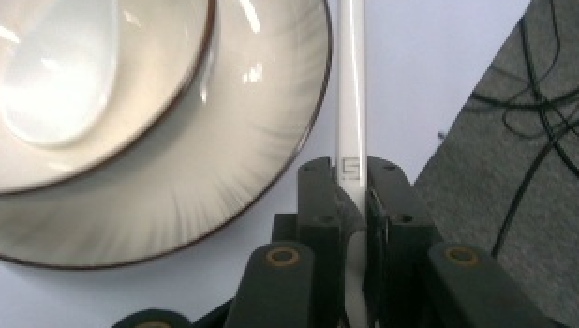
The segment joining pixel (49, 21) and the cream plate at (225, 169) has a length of 86 millimeters.
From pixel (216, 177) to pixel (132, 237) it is 40 millimeters.
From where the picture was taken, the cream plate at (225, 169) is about 174 millimeters away.
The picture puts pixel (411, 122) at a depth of 194 millimeters.
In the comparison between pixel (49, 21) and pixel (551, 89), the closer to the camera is pixel (49, 21).
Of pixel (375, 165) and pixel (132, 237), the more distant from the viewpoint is pixel (132, 237).
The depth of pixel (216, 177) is 173 millimeters.
